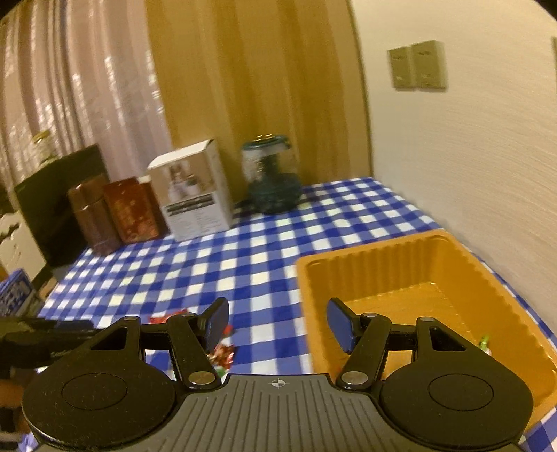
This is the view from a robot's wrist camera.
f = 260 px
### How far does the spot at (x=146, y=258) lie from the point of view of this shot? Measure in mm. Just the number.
516

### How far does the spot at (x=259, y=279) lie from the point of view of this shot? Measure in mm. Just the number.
394

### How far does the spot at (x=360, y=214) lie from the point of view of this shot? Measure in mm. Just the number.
512

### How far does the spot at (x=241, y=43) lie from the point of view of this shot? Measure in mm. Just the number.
479

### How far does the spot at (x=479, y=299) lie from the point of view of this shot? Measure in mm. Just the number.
219

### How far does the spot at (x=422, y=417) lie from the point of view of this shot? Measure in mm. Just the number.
39

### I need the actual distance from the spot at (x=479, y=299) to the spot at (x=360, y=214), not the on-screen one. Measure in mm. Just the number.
321

